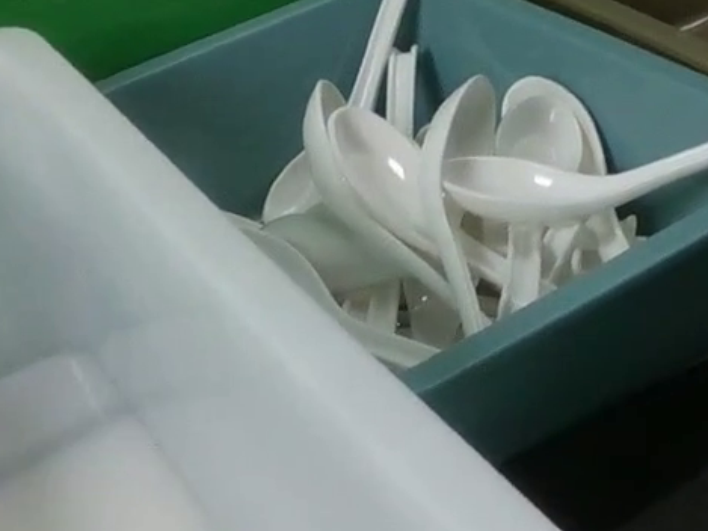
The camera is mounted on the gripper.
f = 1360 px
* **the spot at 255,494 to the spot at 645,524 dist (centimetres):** 15
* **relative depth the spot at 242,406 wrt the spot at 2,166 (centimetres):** -17
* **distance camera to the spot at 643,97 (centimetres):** 59
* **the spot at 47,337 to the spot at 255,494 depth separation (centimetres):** 19
